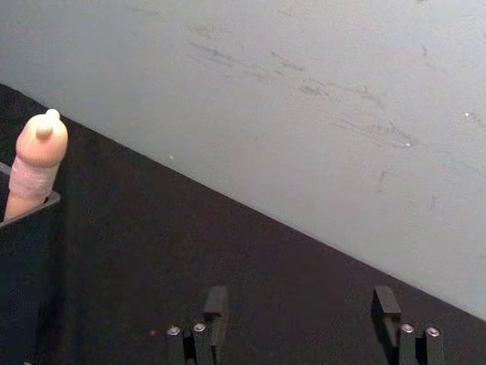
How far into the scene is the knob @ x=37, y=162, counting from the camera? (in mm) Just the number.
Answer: 143
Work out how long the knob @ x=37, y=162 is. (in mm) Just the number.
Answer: 45
